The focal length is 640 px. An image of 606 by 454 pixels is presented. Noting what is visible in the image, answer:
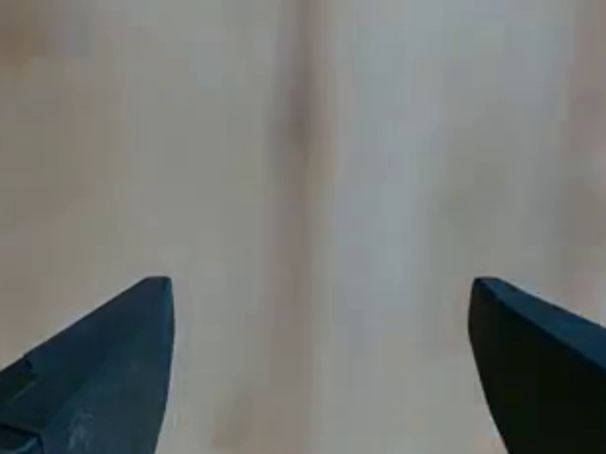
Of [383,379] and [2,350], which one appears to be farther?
[383,379]

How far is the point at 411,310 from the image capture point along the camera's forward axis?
215 mm

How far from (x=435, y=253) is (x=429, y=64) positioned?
6.1 cm

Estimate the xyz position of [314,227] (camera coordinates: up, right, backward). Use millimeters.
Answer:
(0, 3, -194)

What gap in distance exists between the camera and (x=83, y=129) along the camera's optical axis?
16.2cm

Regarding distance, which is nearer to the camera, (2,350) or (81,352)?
(81,352)

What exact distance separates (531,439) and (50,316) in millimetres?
130

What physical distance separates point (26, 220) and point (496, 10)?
14.9 cm

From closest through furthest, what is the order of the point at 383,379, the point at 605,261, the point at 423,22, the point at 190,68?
the point at 190,68
the point at 423,22
the point at 383,379
the point at 605,261

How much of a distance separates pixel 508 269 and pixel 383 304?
0.05 metres

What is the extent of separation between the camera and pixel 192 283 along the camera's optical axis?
0.605 feet

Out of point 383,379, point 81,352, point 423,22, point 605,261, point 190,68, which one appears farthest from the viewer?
point 605,261

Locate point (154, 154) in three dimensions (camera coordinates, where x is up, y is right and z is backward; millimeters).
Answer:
(19, -40, -170)

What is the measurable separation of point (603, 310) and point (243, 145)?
0.15 m

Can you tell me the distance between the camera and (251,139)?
179 mm

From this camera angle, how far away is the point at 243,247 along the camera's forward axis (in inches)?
7.37

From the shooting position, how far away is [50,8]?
151mm

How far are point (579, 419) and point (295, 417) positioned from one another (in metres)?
0.14

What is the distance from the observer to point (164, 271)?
0.592ft

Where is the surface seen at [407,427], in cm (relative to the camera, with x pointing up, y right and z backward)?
(-6.9, 3.6, -22.8)

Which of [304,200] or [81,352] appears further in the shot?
[304,200]

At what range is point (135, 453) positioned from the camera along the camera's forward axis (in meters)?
0.09

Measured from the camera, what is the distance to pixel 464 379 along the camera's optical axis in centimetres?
23.2
